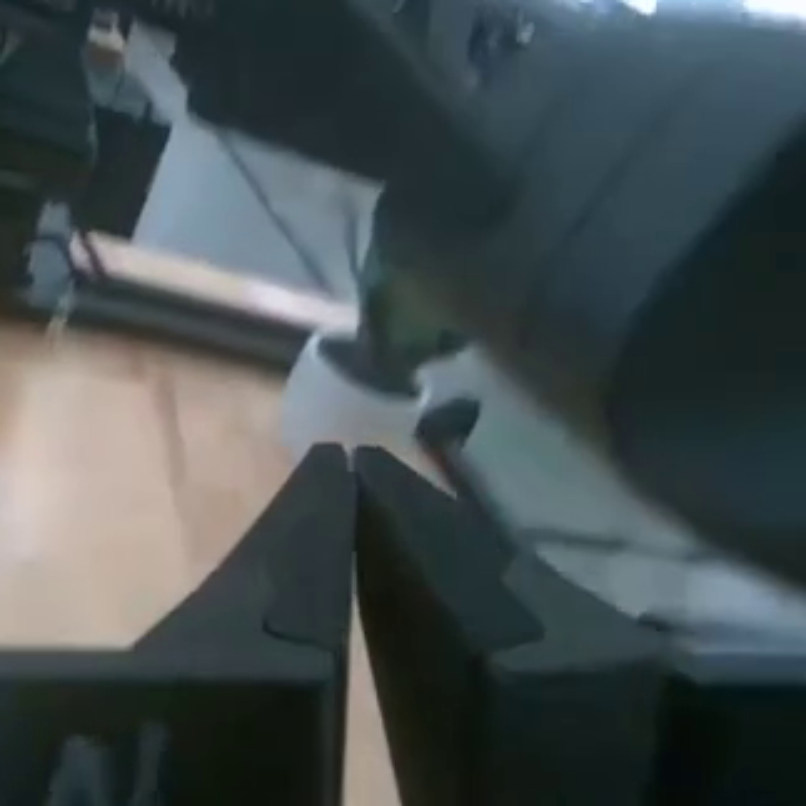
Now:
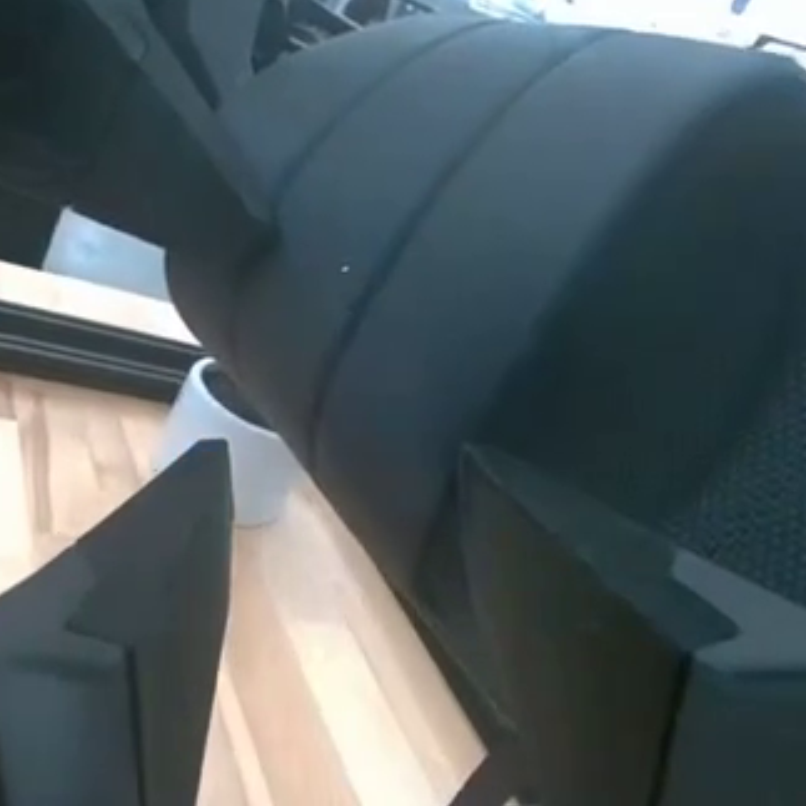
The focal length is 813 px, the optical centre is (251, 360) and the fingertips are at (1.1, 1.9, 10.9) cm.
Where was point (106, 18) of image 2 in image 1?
[384, 29]
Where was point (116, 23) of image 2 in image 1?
[390, 32]
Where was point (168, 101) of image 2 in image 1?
[425, 85]
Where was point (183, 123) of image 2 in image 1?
[437, 102]
